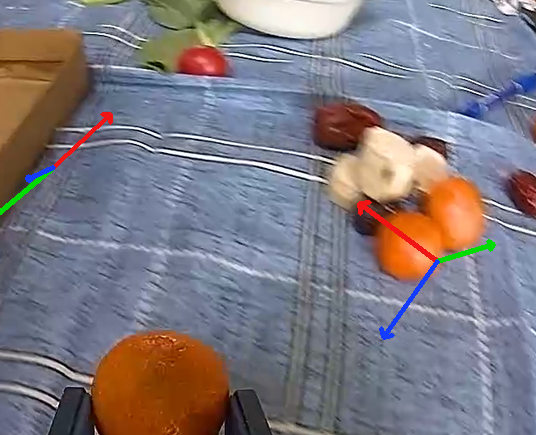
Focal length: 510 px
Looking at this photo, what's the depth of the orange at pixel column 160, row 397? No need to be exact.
Around 10 centimetres
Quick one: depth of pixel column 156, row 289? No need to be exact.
Around 22 centimetres
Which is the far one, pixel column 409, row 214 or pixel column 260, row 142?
Pixel column 260, row 142
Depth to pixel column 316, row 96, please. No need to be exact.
Around 31 centimetres
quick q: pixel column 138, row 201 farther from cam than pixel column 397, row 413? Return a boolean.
True
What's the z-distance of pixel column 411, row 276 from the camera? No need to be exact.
Around 23 centimetres
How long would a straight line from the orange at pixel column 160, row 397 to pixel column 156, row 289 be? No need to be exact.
Around 12 centimetres
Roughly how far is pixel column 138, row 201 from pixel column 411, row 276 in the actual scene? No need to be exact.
Around 14 centimetres
